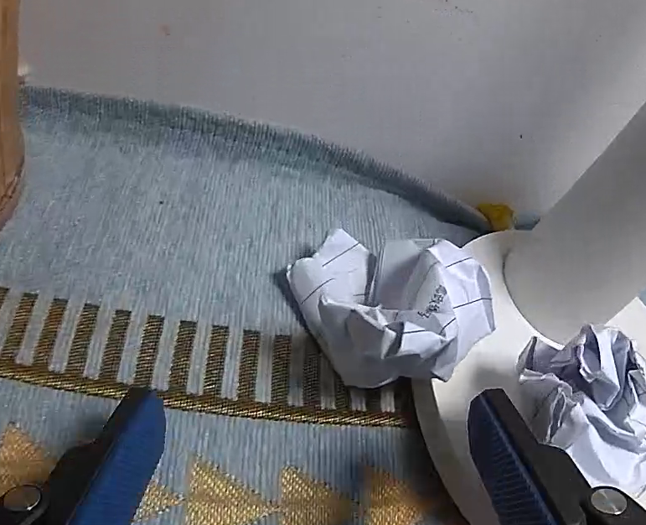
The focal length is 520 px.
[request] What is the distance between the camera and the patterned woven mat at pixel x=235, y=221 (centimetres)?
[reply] 19.1 cm
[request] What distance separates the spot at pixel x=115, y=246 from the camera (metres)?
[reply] 0.167 m
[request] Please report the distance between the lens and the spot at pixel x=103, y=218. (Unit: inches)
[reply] 6.8 in
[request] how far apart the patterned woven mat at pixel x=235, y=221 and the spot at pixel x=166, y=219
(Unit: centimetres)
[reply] 2.6 cm
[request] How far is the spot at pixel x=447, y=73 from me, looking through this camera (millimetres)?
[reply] 190 mm
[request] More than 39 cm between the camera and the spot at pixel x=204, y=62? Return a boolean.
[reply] false
